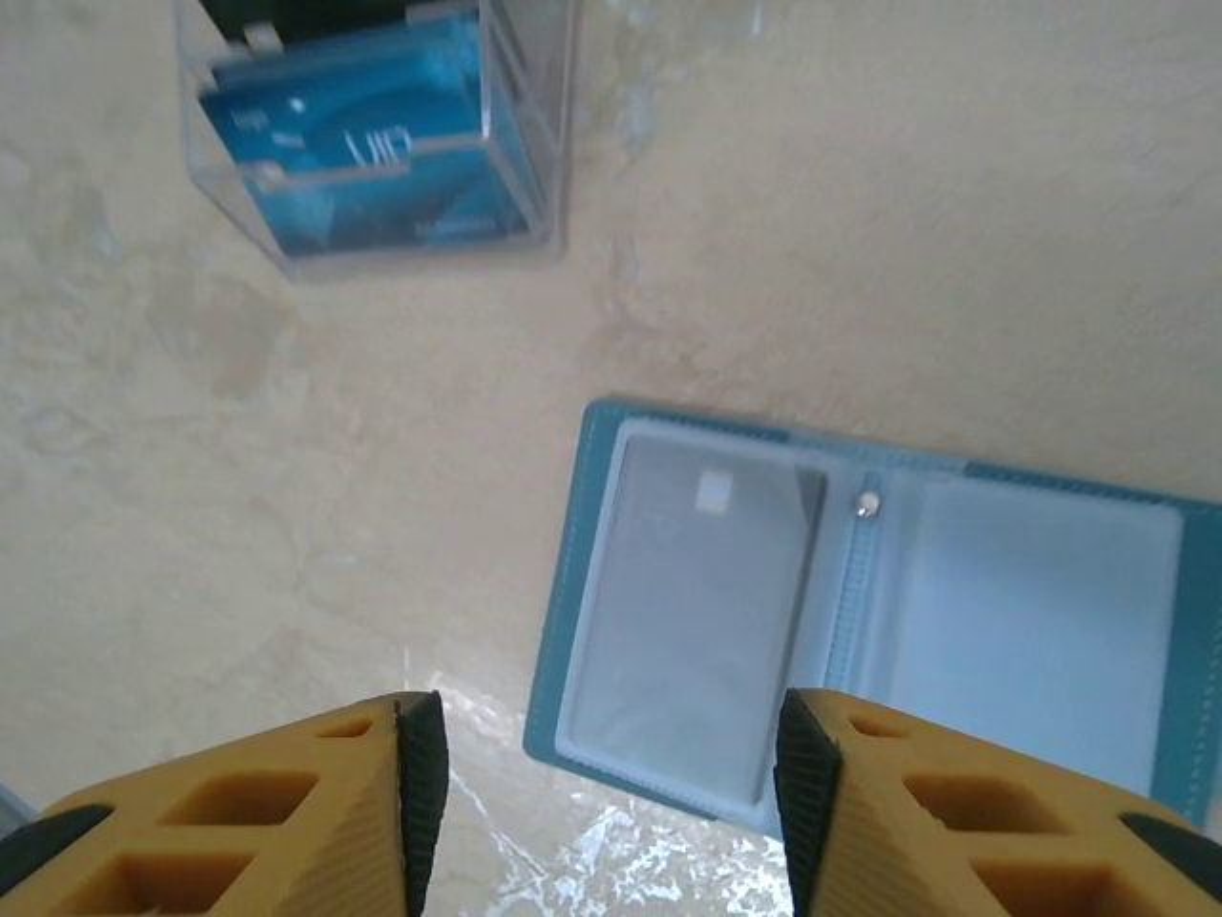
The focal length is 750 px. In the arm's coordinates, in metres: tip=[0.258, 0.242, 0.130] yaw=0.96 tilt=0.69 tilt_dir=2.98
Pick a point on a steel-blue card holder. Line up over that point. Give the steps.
Steel-blue card holder: at (898, 593)
Spot straight below the gripper: (752, 641)
Error right in the picture: about 0.035 m
Error up in the picture: about 0.012 m
Picture right, in the arm's axes = (cos(yaw), sin(yaw)) = (cos(0.96), sin(0.96)) = (0.574, 0.819)
Picture up, in the arm's axes = (-sin(yaw), cos(yaw)) = (-0.819, 0.574)
Move = error right * picture right + error up * picture up = 0.035 * (0.574, 0.819) + 0.012 * (-0.819, 0.574) = (0.010, 0.036) m
Goal = tip + move = (0.258, 0.242) + (0.010, 0.036) = (0.268, 0.278) m
Length of the move = sqrt(0.010^2 + 0.036^2) = 0.037 m
Lined up before moving (within 0.02 m)? 0.037 >= 0.02, so no
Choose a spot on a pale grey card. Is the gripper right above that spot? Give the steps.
Pale grey card: at (688, 612)
Spot straight below the gripper: (752, 641)
Error right in the picture: about -0.017 m
Error up in the picture: about 0.007 m
Picture right, in the arm's axes = (cos(yaw), sin(yaw)) = (cos(0.96), sin(0.96)) = (0.574, 0.819)
Picture up, in the arm's axes = (-sin(yaw), cos(yaw)) = (-0.819, 0.574)
Move = error right * picture right + error up * picture up = -0.017 * (0.574, 0.819) + 0.007 * (-0.819, 0.574) = (-0.015, -0.010) m
Goal = tip + move = (0.258, 0.242) + (-0.015, -0.010) = (0.243, 0.232) m
Length of the move = sqrt((-0.015)^2 + (-0.010)^2) = 0.018 m
Lined up (within 0.02 m)? 0.018 < 0.02, so yes
